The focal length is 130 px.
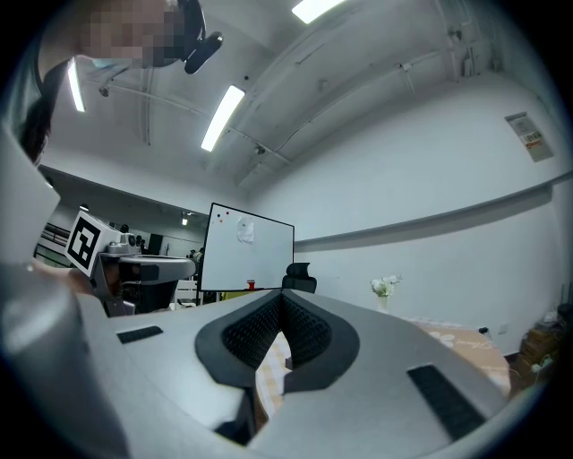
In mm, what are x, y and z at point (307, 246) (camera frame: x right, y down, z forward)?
(351, 334, 2015)

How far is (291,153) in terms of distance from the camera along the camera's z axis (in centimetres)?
238.6

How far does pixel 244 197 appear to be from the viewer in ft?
11.869

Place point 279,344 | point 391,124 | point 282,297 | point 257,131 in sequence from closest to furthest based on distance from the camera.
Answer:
1. point 282,297
2. point 279,344
3. point 391,124
4. point 257,131

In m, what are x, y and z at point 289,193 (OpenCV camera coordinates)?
(0.092, -0.569, 2.369)

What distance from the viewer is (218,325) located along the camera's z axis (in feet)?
0.173

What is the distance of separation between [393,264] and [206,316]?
1573mm

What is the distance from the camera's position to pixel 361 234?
1.428 metres

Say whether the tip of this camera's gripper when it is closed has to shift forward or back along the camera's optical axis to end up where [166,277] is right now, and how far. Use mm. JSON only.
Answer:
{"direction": "forward", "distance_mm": 29}

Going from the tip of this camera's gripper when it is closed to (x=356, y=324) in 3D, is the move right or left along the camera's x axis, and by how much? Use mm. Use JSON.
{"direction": "right", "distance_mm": 45}

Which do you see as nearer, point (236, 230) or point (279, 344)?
point (279, 344)

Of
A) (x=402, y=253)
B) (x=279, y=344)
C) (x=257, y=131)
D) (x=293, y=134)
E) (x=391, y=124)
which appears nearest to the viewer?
(x=279, y=344)

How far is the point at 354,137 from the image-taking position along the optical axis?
154.6 cm

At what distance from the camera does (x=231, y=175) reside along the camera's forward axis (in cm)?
333.5

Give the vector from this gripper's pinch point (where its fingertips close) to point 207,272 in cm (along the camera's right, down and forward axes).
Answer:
(-73.9, 40.3, 105.7)

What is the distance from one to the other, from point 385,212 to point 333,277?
0.966 m

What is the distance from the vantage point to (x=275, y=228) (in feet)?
5.962

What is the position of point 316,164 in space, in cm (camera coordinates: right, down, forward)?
(51.0, -96.4, 201.4)

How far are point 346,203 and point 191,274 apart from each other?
163.7cm

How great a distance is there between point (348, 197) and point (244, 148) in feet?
7.377

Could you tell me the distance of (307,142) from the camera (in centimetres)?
212.3

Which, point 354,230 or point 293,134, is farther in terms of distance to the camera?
point 293,134

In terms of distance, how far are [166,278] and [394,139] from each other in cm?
201.5

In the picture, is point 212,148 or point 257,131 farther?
point 257,131

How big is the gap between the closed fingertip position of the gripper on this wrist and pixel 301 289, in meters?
1.368

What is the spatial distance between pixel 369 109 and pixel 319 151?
99.6cm

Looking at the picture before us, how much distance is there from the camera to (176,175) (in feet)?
8.219
